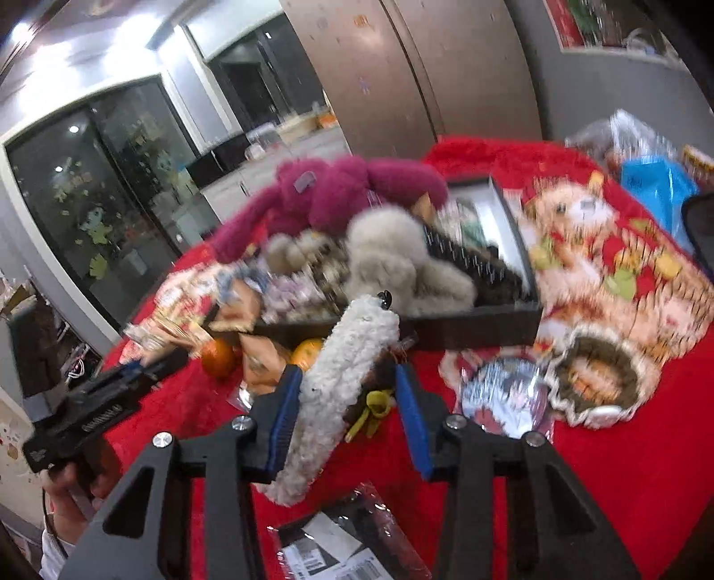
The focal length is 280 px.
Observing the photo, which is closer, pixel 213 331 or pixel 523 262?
pixel 523 262

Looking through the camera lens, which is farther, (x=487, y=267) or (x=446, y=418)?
(x=487, y=267)

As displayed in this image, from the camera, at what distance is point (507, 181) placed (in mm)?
303

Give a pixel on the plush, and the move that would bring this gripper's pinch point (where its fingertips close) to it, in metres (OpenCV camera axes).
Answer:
[330, 192], offset (-0.018, -0.132, 0.104)

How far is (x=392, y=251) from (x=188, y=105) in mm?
2654

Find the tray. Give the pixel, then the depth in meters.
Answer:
(473, 330), 0.160 meters

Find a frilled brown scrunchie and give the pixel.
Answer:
(594, 379)

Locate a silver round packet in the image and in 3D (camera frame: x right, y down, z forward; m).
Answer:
[509, 397], at (0.095, 0.059, 0.135)

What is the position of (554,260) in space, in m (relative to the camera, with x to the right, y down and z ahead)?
(0.182, -0.034, 0.192)

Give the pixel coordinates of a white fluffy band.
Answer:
(339, 379)

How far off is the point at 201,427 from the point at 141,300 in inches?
71.59

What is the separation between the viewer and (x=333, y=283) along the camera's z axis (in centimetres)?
23.4

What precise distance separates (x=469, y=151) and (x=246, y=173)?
1.745 meters

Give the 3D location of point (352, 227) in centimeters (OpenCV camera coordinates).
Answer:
(0.2, -5.1, 19.4)

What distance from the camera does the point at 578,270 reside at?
175 mm

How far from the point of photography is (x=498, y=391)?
14.1 cm

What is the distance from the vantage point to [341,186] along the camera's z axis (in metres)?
0.233

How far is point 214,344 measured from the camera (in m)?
0.244

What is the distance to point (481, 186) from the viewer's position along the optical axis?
0.918ft

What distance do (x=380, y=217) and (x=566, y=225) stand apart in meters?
0.204

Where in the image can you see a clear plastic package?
[339, 544]

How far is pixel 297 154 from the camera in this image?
157.0 centimetres

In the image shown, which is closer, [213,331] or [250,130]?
[213,331]
